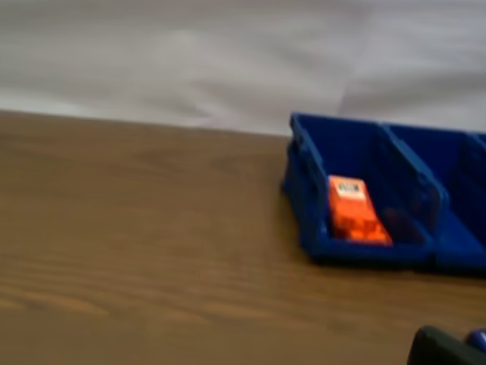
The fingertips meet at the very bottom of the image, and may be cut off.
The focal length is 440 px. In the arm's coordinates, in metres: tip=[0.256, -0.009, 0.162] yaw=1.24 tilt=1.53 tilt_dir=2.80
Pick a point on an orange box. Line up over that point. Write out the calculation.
Orange box: pixel (357, 226)
Where the gripper would land: below the image
Error right in the image ≈ 0.148 m
Error up in the image ≈ 0.264 m
Image right, in the arm's axes = (cos(yaw), sin(yaw)) = (cos(1.24), sin(1.24)) = (0.325, 0.946)
Image up, in the arm's axes = (-sin(yaw), cos(yaw)) = (-0.946, 0.325)
Move = error right · image right + error up · image up = 0.148 · (0.325, 0.946) + 0.264 · (-0.946, 0.325) = (-0.202, 0.226) m
Target = tip + move = (0.256, -0.009) + (-0.202, 0.226) = (0.054, 0.217) m
Length of the move = √((-0.202)² + 0.226²) = 0.303 m
Lined up to begin with (within 0.02 m)? 0.303 ≥ 0.02, so no
